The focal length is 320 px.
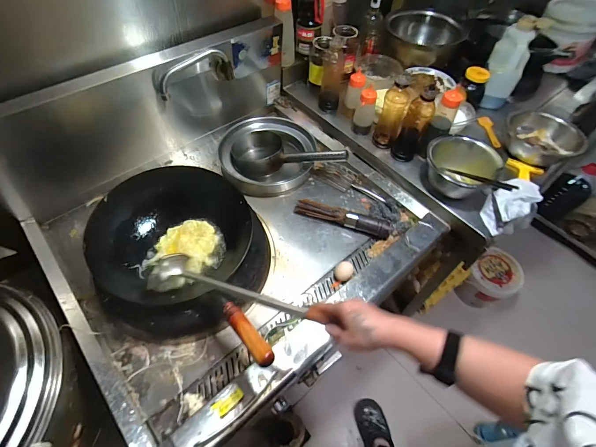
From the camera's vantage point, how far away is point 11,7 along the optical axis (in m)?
0.958

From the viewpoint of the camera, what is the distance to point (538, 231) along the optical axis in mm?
1664

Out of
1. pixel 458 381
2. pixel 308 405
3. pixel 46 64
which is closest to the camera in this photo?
pixel 458 381

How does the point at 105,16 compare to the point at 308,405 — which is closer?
the point at 105,16

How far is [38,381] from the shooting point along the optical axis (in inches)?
24.95

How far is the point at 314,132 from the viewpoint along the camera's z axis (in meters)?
1.135

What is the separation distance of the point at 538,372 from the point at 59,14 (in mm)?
1476

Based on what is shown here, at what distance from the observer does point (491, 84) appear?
3.312ft

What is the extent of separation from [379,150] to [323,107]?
10.20 inches

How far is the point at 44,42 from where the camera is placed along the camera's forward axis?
3.380 ft

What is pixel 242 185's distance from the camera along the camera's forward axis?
97.9 cm

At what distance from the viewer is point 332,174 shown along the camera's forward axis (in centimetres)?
100.8

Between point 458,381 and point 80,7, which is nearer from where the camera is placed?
point 458,381

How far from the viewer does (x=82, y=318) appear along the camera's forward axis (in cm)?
71.8

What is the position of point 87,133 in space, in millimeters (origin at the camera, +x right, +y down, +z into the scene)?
(-716, -306, 1099)

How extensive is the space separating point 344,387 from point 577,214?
1.346 meters

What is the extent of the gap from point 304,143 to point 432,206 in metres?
0.428

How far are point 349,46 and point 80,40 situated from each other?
35.33 inches

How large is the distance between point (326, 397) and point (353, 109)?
112.6 cm

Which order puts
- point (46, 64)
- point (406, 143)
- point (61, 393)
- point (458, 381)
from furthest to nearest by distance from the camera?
point (46, 64) → point (406, 143) → point (61, 393) → point (458, 381)

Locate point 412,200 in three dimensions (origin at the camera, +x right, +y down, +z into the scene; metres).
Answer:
(0.328, -0.065, 0.926)

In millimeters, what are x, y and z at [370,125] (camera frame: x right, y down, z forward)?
(224, -302, 1000)

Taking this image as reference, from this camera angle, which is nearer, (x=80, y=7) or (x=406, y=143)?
(x=406, y=143)
